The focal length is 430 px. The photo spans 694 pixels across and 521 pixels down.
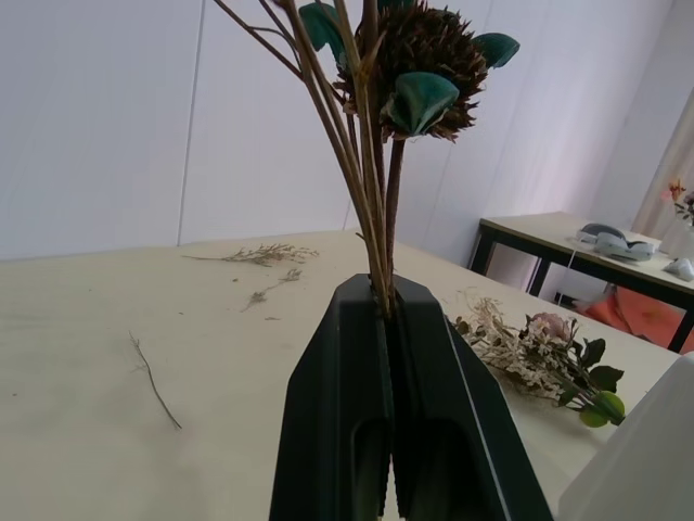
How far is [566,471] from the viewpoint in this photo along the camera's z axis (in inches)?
13.15

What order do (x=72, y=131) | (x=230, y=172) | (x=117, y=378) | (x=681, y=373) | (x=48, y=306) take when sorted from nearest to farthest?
(x=681, y=373) < (x=117, y=378) < (x=48, y=306) < (x=72, y=131) < (x=230, y=172)

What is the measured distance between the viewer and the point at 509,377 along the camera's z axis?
446 mm

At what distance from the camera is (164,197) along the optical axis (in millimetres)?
598

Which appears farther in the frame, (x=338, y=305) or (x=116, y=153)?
(x=116, y=153)

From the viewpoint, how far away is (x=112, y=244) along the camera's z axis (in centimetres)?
56.7

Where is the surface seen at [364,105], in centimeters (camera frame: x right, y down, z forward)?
(0.4, -3.3, 8.8)

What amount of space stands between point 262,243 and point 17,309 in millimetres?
385

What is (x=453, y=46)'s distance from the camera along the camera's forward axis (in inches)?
3.59

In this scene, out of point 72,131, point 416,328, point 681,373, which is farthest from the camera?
point 72,131

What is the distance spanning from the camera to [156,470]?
0.839 feet

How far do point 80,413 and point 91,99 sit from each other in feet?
1.219

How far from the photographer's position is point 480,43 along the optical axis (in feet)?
0.321

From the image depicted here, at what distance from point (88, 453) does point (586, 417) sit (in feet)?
1.338

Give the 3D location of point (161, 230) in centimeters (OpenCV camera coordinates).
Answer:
(-26.3, -4.8, 61.3)

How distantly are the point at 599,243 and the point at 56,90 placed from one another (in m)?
1.363

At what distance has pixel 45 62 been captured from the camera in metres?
0.444

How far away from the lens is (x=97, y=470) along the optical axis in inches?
9.75

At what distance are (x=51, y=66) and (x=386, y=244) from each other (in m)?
0.527

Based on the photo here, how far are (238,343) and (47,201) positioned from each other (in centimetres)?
29.6

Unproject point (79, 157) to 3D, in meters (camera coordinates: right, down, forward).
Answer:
(-0.311, -0.125, 0.500)

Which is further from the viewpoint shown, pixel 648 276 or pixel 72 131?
pixel 648 276

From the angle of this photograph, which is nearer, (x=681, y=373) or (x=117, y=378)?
(x=681, y=373)
